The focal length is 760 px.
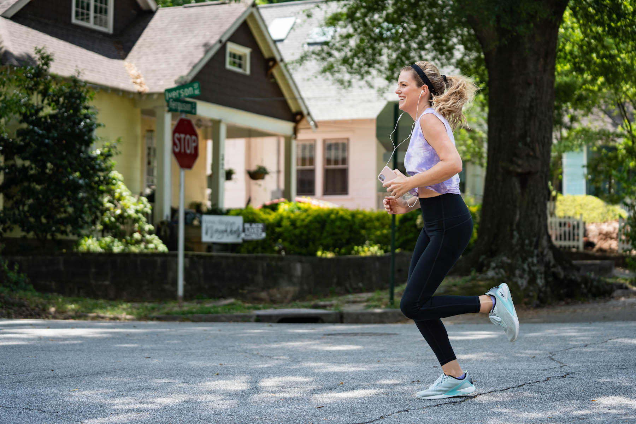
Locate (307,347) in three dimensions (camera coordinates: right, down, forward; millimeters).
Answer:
(-104, 1312, 7363)

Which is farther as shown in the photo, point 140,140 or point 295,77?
point 295,77

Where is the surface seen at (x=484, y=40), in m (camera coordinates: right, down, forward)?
(2.69, -2.77, 12.30)

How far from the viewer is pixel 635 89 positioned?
17516 mm

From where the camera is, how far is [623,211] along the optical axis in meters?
24.5

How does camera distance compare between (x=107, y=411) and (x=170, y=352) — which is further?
(x=170, y=352)

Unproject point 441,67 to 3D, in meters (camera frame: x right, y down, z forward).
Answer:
(2.84, -3.32, 17.52)

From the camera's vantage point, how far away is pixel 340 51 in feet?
54.9

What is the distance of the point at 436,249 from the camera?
4.35 metres

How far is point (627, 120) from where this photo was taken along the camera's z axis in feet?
58.5

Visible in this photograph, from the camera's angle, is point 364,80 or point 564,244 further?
point 564,244

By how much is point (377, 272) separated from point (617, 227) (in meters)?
9.84

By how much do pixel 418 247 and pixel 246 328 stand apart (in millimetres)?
5754

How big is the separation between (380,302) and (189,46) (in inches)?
404

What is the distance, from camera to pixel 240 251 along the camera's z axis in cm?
1711

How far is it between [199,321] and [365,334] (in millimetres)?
3449

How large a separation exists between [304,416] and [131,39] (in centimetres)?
1813

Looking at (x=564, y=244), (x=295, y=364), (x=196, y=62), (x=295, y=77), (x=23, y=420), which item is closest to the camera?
(x=23, y=420)

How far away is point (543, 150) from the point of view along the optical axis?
12.2 metres

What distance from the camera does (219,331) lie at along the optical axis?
9344 millimetres

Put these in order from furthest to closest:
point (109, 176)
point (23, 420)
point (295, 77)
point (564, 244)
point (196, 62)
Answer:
point (295, 77) > point (564, 244) > point (196, 62) > point (109, 176) > point (23, 420)

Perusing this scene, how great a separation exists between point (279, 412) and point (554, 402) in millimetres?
1566

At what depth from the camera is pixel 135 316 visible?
38.3ft
